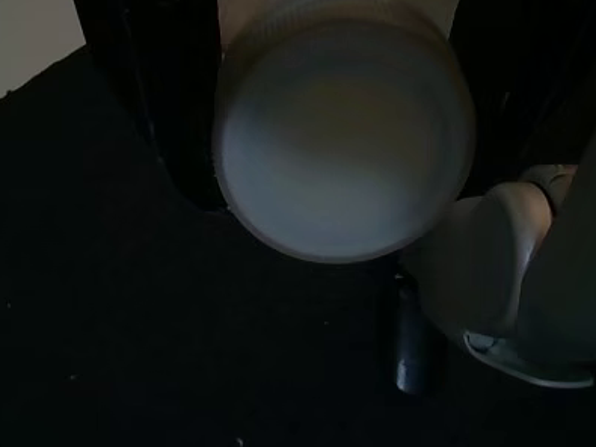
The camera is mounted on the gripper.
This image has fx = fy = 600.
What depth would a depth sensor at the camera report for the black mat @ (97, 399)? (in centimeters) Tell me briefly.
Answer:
Roughly 54.0 centimetres from the viewpoint.
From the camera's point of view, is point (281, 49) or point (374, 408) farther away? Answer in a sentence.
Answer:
Point (374, 408) is further away.
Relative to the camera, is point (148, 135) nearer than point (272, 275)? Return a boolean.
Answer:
True
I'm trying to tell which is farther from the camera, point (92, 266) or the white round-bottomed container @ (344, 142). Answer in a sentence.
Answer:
It's point (92, 266).
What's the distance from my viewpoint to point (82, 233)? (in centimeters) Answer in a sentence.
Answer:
I'd say 60.3 centimetres.
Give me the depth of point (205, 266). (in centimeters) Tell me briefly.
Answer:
About 58.3 centimetres from the camera.
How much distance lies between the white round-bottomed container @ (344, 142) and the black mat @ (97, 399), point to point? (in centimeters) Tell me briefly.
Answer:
Estimated: 52.9 centimetres.
